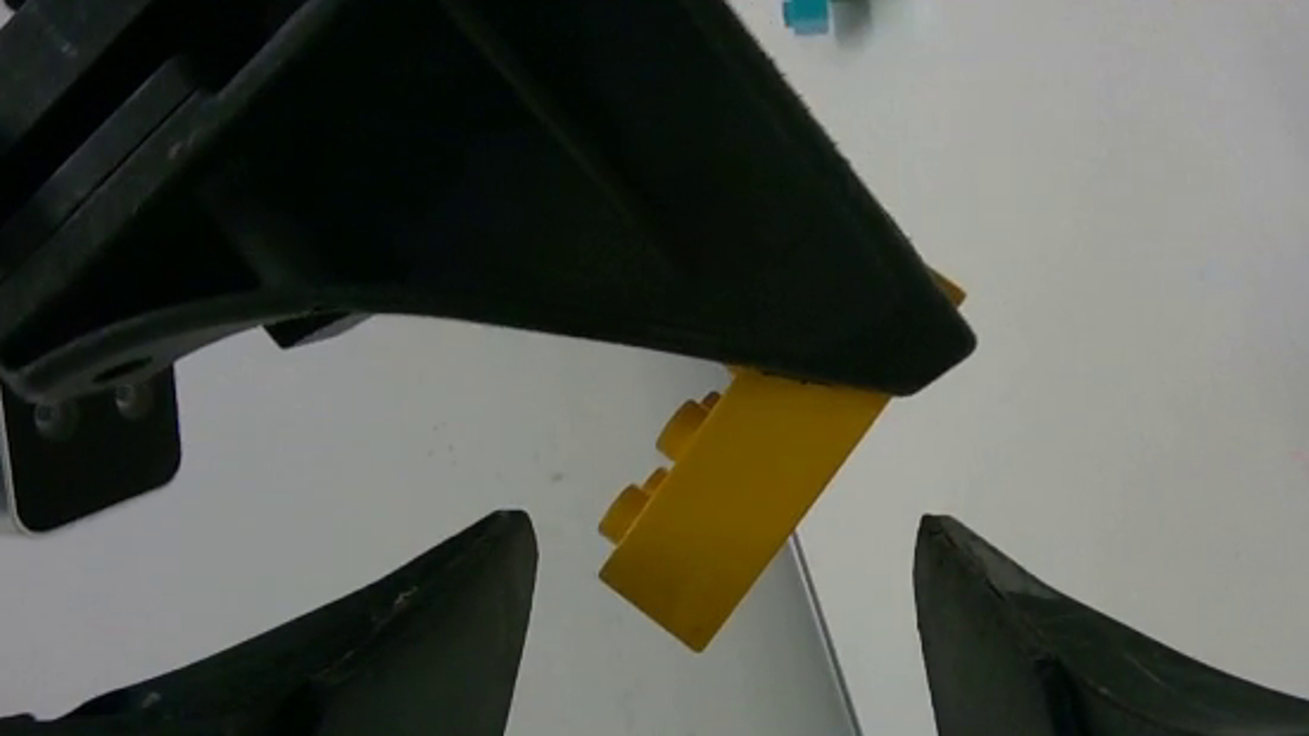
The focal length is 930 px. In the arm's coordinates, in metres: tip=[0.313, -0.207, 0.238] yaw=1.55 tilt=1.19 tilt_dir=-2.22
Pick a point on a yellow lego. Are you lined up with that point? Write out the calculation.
Yellow lego: pixel (754, 452)
Where the gripper would land if lowered straight down: (720, 537)
Error right in the image ≈ 0.015 m
Error up in the image ≈ 0.019 m
Image right, in the arm's axes = (cos(yaw), sin(yaw)) = (cos(1.55), sin(1.55)) = (0.021, 1.000)
Image up, in the arm's axes = (-sin(yaw), cos(yaw)) = (-1.000, 0.021)
Move = error right × image right + error up × image up = 0.015 × (0.021, 1.000) + 0.019 × (-1.000, 0.021) = (-0.019, 0.015) m
New position = tip + move = (0.313, -0.207) + (-0.019, 0.015) = (0.294, -0.192) m
Distance to move = √((-0.019)² + 0.015²) = 0.024 m
Lined up (within 0.02 m)? 0.024 ≥ 0.02, so no
